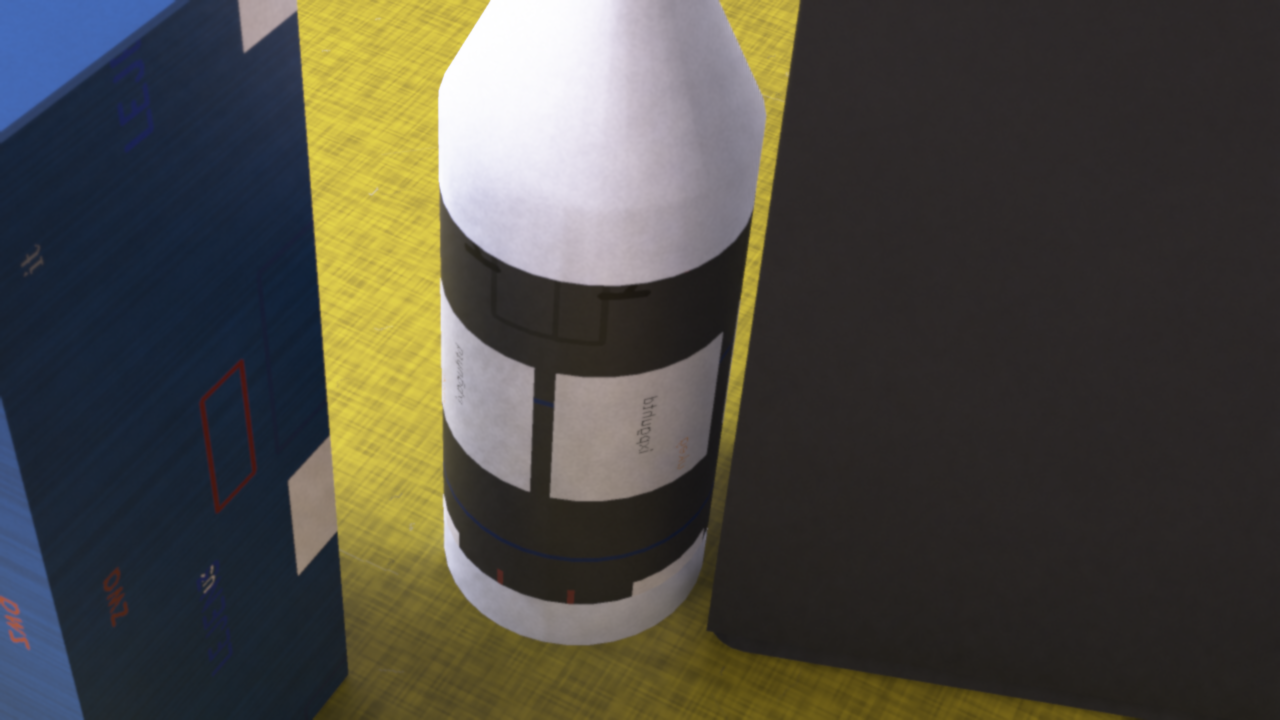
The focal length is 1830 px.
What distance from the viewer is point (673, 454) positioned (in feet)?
1.238

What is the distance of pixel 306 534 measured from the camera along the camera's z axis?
0.355m

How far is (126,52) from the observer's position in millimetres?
246

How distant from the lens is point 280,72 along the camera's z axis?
28.3cm

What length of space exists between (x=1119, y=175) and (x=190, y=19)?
0.448 ft

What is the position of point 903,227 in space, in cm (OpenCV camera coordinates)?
(4.2, -2.1, 28.8)

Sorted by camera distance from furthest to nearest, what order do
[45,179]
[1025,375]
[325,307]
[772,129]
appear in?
[772,129]
[325,307]
[1025,375]
[45,179]

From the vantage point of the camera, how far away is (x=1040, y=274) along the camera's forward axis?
0.958 feet

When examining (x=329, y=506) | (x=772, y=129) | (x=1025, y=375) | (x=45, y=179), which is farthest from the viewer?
(x=772, y=129)

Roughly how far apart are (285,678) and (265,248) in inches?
4.38

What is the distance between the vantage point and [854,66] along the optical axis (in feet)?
0.860

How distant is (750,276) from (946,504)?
0.545 ft

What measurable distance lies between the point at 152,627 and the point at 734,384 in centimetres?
19.9

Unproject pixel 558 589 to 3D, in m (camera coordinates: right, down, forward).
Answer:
(-0.018, 0.050, 0.399)

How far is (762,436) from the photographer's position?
0.342m

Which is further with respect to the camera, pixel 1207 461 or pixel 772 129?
pixel 772 129

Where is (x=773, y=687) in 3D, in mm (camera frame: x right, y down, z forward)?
(30, 73, 409)

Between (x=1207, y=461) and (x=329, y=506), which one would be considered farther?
(x=329, y=506)

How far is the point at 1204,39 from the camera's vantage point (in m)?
0.247

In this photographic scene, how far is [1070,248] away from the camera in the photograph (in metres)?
0.286

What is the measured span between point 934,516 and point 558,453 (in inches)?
2.98

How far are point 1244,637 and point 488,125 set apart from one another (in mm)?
185
